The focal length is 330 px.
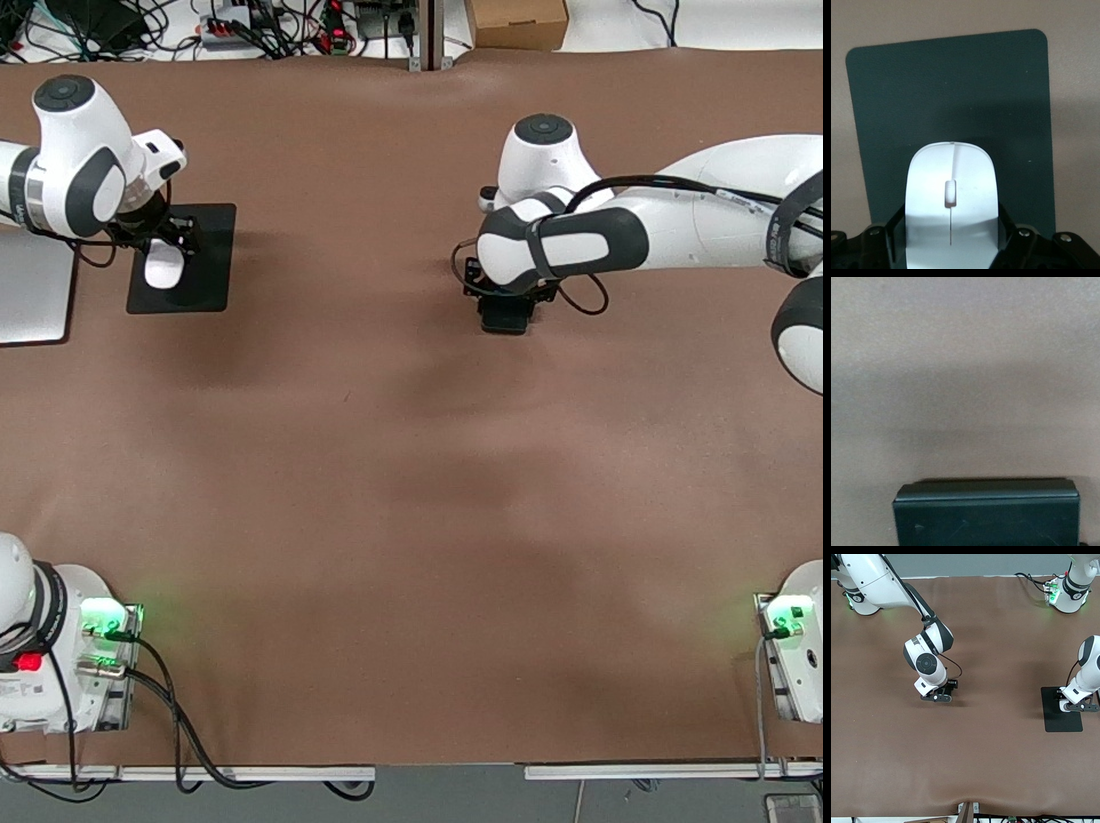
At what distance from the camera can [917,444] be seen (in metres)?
0.141

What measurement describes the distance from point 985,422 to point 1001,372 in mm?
21

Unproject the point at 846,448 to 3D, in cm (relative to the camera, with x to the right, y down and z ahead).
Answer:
(-5.0, 1.6, 14.6)

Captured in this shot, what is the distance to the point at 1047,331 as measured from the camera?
0.403 ft

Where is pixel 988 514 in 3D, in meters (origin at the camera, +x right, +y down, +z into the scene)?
(0.009, 0.040, 0.124)

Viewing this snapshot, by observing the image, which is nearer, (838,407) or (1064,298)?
(1064,298)

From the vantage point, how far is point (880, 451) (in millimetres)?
144

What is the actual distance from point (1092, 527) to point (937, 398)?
8.6cm

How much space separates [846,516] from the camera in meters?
0.153

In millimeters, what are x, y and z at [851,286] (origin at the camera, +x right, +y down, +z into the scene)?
(-42, -46, 133)

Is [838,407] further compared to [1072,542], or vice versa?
[838,407]

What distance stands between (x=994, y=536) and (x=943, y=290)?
3.76 inches

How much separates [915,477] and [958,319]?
0.067 m

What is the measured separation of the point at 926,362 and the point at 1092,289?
0.068 metres

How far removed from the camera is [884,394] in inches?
5.46

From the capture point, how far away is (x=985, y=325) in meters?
0.127

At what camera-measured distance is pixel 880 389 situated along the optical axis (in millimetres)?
139

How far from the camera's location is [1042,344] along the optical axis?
0.124m

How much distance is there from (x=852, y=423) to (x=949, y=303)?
0.063m

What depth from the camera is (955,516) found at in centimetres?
12.6
